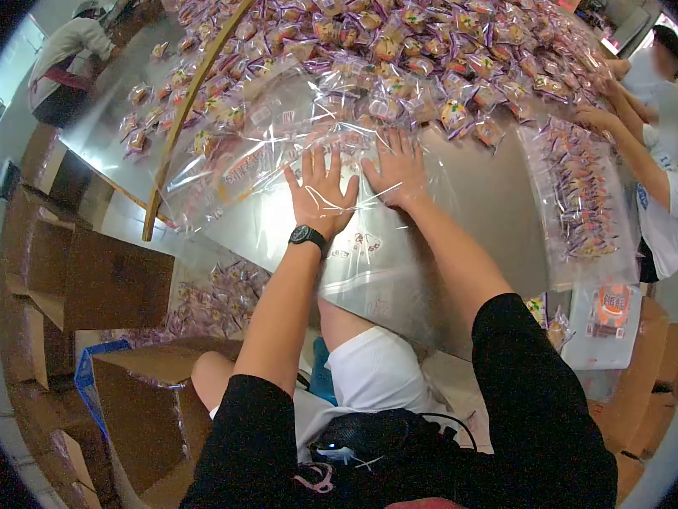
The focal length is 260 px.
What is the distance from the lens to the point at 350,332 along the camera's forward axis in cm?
44.0

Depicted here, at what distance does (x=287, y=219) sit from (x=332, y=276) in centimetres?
12.2

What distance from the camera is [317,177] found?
438mm

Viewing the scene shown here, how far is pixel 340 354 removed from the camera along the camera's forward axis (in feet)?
1.466

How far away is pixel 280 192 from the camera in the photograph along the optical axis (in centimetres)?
44.2

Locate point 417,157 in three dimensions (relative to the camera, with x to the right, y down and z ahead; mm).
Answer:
(144, -179, 444)

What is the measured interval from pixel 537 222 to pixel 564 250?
10.0cm

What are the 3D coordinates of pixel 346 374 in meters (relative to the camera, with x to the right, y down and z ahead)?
(0.012, 0.219, 0.443)

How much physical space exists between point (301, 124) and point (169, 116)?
0.340 m

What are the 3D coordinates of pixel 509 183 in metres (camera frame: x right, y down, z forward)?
(0.342, -0.142, 0.429)

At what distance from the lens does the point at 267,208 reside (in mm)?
441

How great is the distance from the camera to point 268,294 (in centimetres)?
31.3

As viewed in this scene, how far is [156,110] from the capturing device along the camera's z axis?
18.28 inches

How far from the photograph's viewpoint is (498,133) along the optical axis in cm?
42.8

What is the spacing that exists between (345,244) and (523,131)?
1.700ft

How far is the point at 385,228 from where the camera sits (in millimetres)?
440
